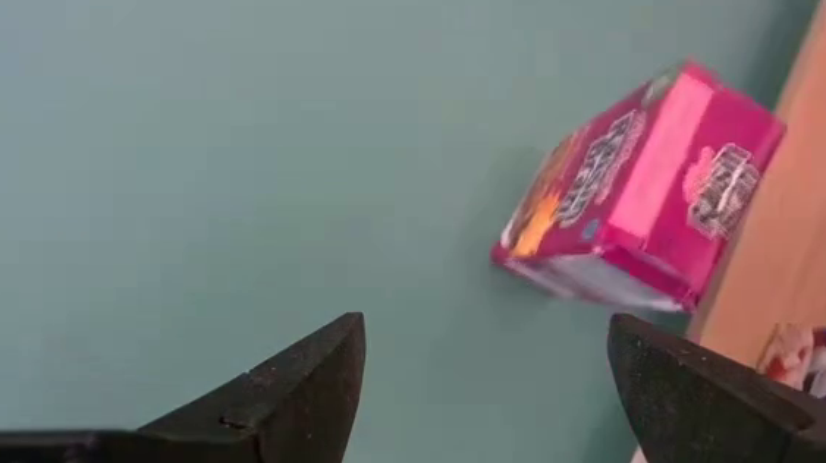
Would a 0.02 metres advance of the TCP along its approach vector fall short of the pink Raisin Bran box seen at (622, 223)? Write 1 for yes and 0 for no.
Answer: 1
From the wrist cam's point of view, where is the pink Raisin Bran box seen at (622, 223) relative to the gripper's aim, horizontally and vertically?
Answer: 0.043 metres to the right; 0.015 metres up
